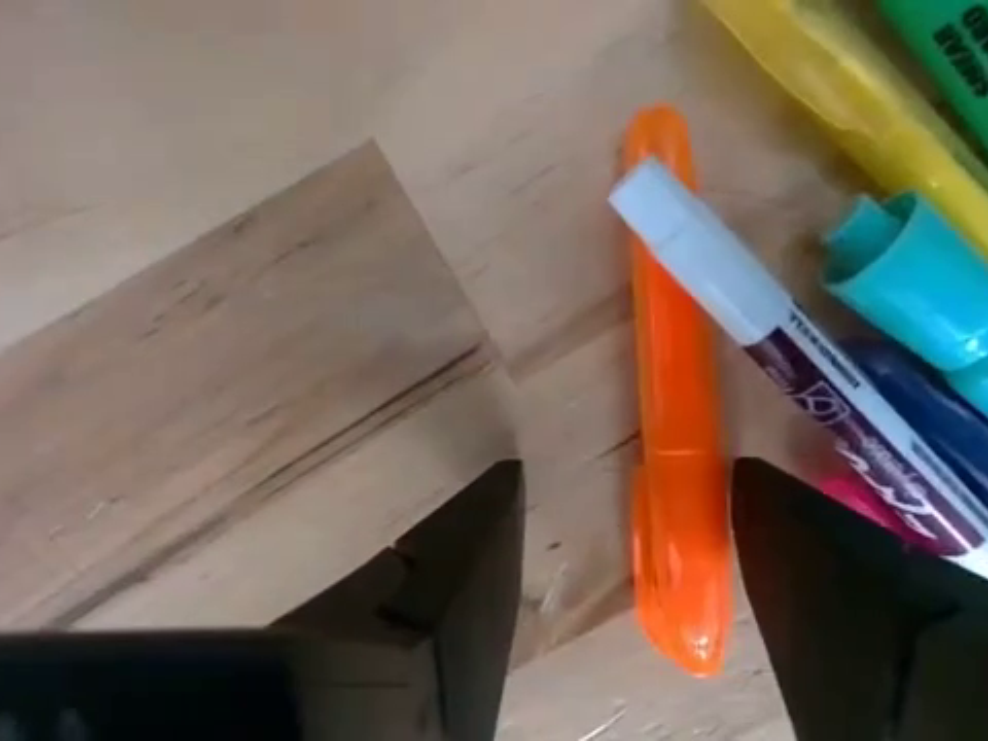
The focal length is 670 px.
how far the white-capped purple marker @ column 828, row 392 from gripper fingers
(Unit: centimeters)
3.3 cm.

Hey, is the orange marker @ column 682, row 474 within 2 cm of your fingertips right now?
Yes.

